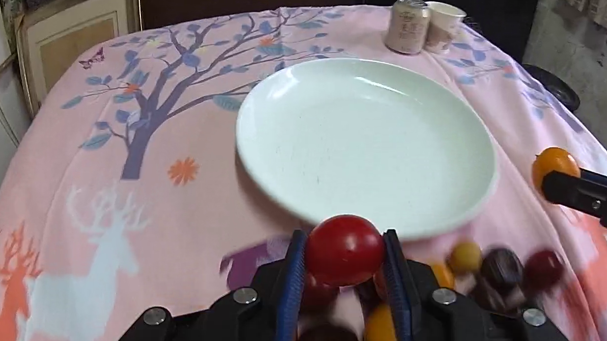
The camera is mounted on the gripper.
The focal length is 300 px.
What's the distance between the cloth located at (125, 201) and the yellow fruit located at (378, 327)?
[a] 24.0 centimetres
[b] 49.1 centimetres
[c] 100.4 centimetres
[a]
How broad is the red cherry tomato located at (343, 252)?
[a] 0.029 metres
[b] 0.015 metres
[a]
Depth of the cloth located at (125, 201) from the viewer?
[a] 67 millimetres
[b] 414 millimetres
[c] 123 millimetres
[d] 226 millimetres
[d]
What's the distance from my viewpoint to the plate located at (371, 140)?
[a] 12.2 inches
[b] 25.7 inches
[a]
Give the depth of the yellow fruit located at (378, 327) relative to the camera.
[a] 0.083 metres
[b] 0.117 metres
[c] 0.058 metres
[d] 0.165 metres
[d]
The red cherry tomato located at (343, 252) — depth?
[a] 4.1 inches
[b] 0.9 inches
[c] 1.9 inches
[a]
